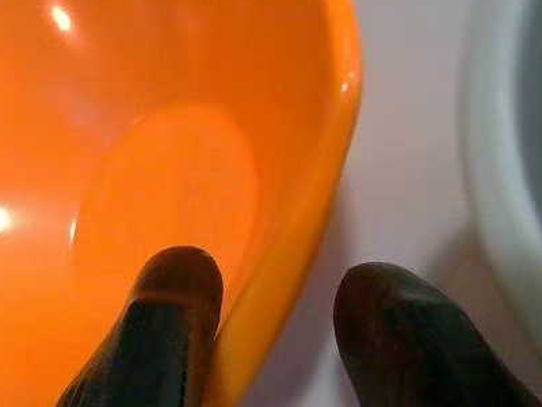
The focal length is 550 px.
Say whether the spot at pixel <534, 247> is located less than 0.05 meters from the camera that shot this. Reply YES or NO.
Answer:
NO
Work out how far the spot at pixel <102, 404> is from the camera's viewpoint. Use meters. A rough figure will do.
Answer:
about 0.06 meters
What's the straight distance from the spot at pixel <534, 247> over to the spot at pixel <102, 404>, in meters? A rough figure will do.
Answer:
about 0.07 meters
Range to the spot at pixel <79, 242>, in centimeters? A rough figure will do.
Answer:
about 20 centimeters
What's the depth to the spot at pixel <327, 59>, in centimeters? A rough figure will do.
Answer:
about 9 centimeters
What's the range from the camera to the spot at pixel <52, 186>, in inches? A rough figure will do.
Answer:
about 8 inches
